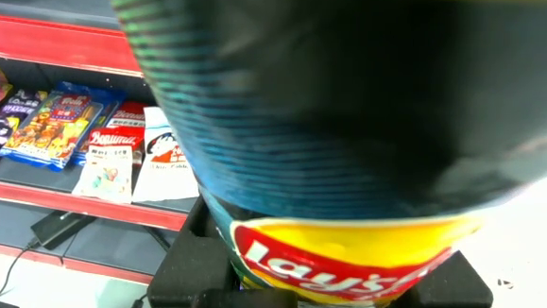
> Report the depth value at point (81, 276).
Somewhere near 999 mm.
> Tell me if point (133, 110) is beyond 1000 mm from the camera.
No
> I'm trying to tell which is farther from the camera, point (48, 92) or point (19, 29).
Point (48, 92) is more distant.
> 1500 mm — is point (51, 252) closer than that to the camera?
Yes
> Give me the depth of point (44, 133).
Close to 702 mm.
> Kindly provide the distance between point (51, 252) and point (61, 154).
498 mm or so.
